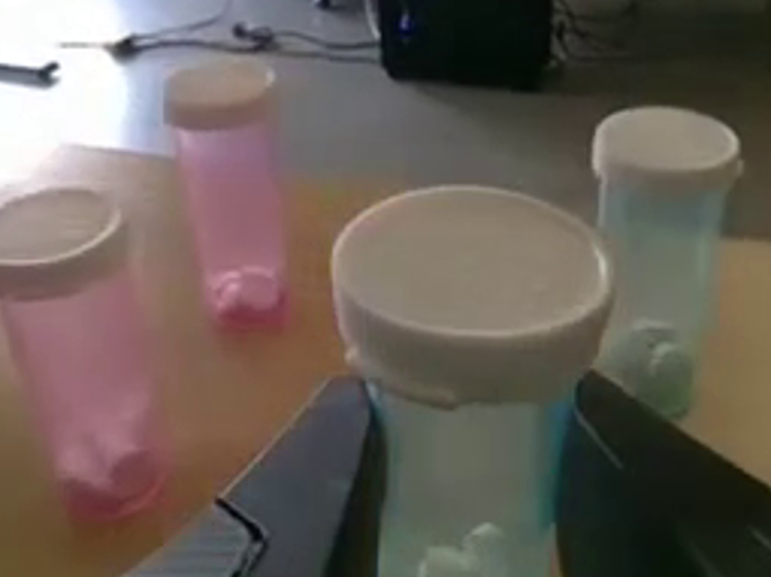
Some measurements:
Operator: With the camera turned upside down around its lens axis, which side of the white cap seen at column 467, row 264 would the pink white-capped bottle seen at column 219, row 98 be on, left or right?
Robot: right
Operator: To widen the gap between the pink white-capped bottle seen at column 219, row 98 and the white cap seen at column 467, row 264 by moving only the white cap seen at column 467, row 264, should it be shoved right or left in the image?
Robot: right
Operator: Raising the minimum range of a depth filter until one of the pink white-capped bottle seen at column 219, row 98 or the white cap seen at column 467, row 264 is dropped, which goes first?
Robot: the white cap
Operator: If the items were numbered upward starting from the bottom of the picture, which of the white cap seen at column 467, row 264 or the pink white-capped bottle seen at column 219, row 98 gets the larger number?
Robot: the pink white-capped bottle
